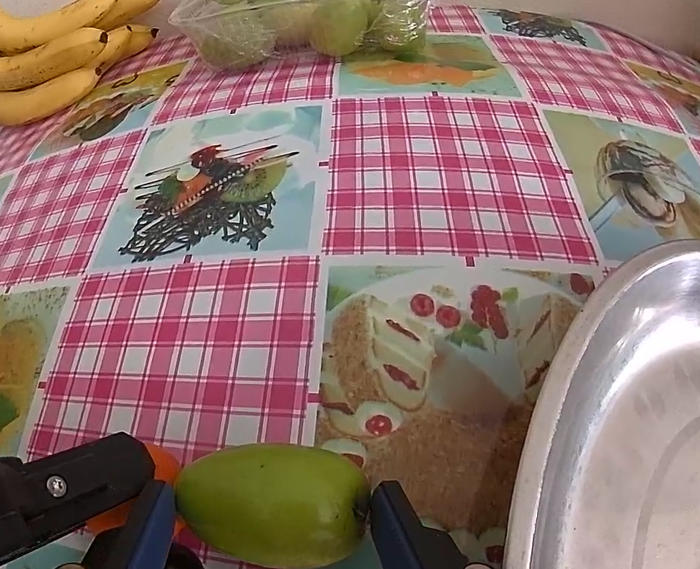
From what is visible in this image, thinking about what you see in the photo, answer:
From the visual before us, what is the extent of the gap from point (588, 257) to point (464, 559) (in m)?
0.143

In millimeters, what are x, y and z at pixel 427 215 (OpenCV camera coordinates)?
(34, -31, 191)

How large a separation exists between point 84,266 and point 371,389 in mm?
158

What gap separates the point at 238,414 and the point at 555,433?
104 mm

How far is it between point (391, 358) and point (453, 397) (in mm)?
26

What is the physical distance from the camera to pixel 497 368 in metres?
0.148

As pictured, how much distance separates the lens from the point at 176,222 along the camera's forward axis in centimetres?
20.6

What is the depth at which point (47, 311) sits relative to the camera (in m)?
0.184

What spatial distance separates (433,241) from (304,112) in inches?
4.75

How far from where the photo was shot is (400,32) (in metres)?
0.263

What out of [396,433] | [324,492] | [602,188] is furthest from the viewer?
[602,188]

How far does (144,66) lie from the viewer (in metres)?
0.346

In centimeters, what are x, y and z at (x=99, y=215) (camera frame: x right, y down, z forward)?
(-13.8, -4.5, 21.9)

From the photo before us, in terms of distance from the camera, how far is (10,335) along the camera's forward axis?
17.8 centimetres

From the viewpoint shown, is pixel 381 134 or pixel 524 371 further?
pixel 381 134

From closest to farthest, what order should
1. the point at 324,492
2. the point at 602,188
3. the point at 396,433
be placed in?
the point at 324,492 < the point at 396,433 < the point at 602,188

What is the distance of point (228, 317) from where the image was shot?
0.554 feet

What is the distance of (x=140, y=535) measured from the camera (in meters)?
0.073

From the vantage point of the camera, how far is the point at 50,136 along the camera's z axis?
293mm

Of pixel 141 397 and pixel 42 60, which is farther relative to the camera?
pixel 42 60

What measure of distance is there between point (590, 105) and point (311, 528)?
28.5 cm

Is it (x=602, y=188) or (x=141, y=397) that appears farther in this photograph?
(x=602, y=188)

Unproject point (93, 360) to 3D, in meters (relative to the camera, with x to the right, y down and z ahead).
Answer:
(-0.109, 0.029, 0.163)
